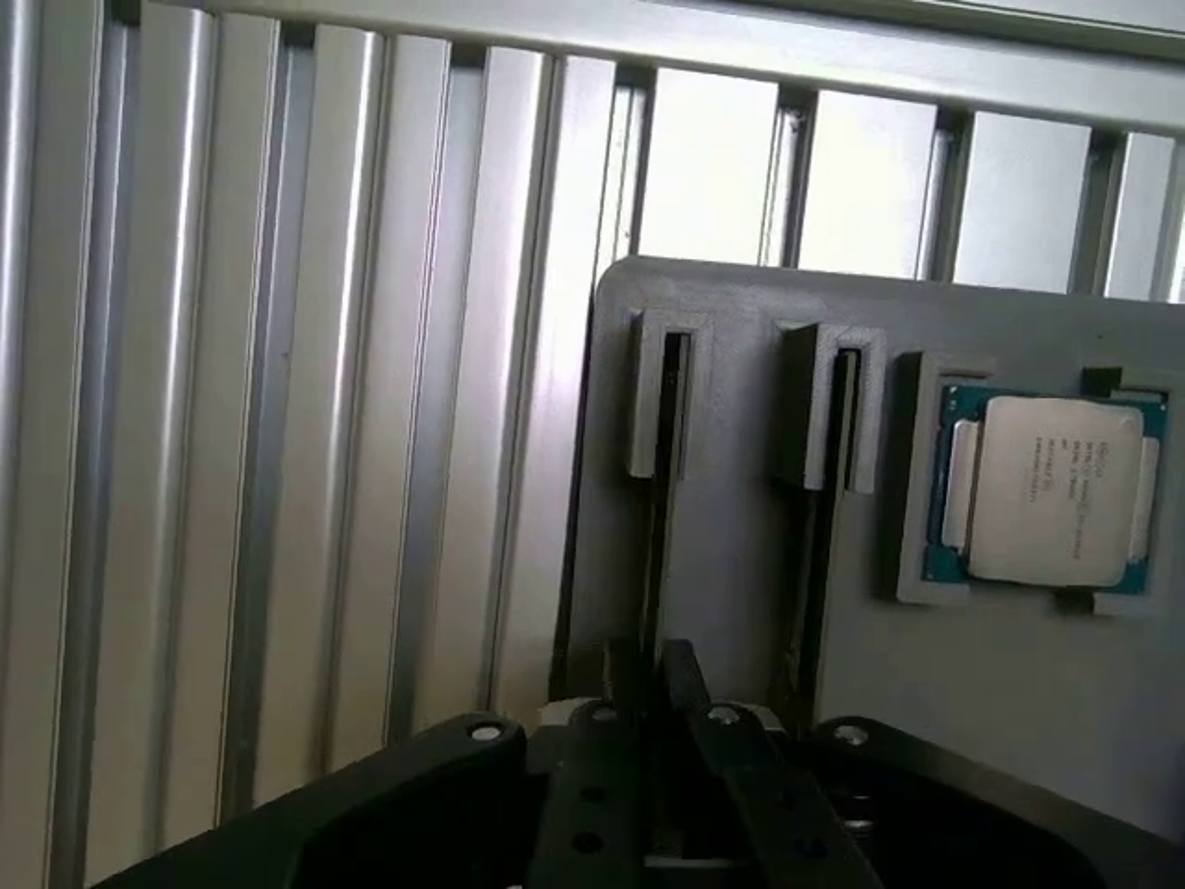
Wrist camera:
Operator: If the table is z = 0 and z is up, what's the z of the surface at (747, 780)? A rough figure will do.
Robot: ~9cm
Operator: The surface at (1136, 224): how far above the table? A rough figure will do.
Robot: ~0cm
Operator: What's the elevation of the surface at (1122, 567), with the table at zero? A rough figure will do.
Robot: ~2cm
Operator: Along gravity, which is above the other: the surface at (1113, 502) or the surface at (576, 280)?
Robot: the surface at (1113, 502)
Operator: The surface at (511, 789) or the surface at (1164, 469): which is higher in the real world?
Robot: the surface at (511, 789)
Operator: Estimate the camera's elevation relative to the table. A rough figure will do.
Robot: ~18cm
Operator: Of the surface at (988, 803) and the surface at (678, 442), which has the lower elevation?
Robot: the surface at (678, 442)
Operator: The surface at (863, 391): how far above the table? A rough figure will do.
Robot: ~3cm
